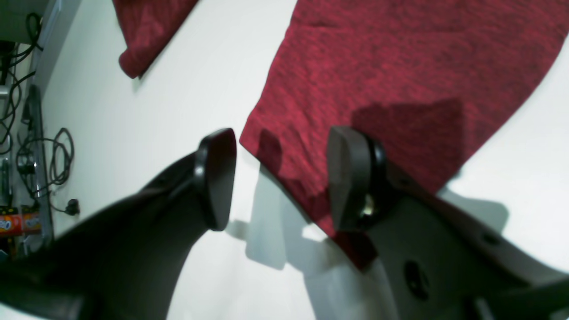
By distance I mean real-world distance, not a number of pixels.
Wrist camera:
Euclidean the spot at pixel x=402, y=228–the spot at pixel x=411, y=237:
0.4 cm.
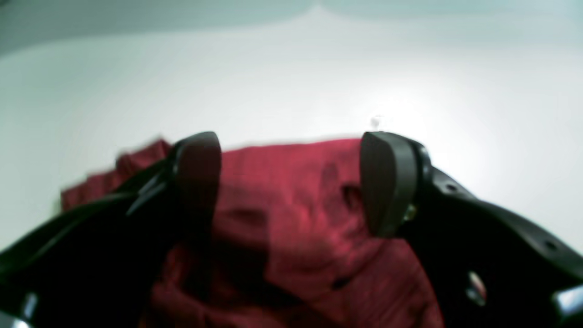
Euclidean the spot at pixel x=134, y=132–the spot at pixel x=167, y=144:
3.2 cm.
